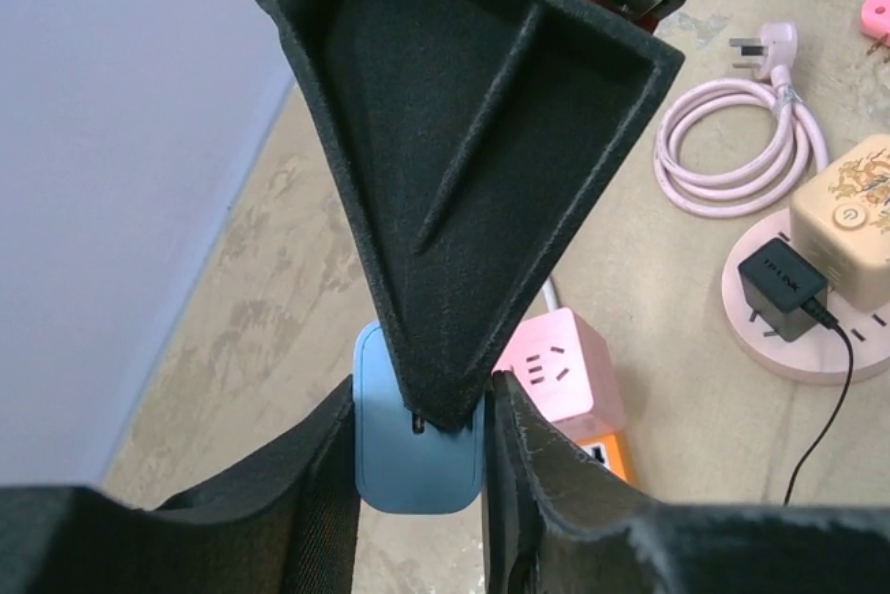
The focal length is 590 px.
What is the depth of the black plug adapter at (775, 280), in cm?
27.3
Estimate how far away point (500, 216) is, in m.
0.106
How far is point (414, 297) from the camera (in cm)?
11.3
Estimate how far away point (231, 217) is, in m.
0.651
